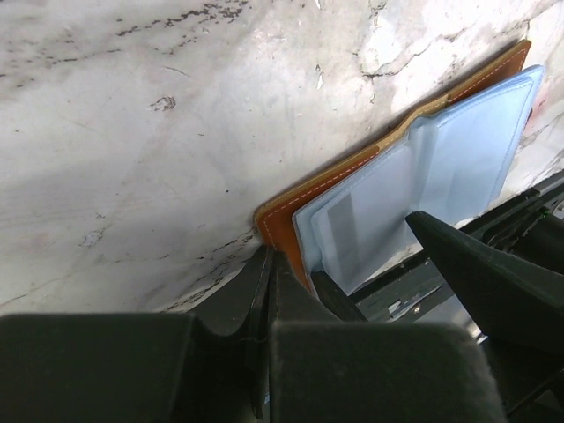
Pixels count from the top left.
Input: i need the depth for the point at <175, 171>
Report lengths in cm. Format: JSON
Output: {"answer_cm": 10.1}
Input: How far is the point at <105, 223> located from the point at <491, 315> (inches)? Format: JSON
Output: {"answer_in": 6.9}
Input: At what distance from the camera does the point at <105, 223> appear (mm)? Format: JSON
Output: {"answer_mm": 98}
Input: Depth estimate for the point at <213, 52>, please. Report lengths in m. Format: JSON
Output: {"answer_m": 0.087}
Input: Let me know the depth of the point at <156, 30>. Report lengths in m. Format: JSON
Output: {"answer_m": 0.076}
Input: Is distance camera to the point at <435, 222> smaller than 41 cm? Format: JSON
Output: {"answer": true}
